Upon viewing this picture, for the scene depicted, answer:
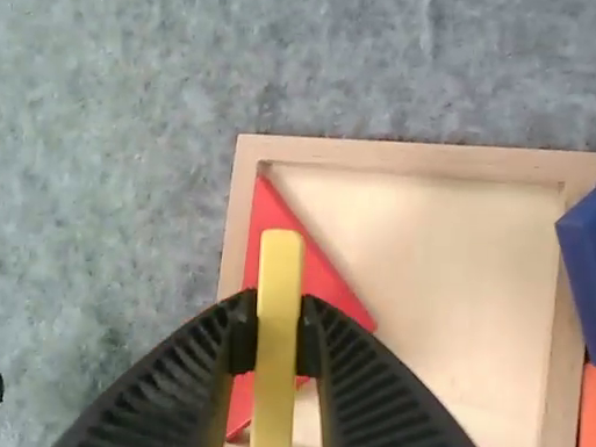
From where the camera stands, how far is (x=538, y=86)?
0.570 ft

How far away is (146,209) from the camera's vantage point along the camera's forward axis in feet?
0.733

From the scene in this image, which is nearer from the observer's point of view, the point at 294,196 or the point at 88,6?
the point at 294,196

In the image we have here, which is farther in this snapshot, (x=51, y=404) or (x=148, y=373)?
(x=51, y=404)

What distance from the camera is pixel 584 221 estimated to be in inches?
5.59

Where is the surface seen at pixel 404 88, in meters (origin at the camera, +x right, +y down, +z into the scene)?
(0.038, -0.048, 0.189)

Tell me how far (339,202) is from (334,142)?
0.023 meters

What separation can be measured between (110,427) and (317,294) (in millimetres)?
110

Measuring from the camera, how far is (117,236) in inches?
8.98

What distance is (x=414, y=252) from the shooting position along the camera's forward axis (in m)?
0.180

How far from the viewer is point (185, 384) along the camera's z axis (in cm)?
9.3

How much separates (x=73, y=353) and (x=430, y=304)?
0.155m

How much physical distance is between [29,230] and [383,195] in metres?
0.168

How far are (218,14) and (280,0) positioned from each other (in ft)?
0.091

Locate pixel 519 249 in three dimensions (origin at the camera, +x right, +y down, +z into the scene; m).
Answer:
(0.069, 0.008, 0.165)

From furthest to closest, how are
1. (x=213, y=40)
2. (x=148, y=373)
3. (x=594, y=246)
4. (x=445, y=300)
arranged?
(x=213, y=40), (x=445, y=300), (x=594, y=246), (x=148, y=373)

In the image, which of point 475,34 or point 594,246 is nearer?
point 594,246

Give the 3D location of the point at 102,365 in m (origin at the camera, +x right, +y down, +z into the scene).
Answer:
(-0.083, 0.060, 0.225)

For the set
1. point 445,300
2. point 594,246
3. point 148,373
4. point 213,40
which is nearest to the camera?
point 148,373

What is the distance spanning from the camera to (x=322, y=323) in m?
0.120

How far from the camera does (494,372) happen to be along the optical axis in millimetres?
169

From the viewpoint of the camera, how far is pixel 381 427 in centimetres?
8.8
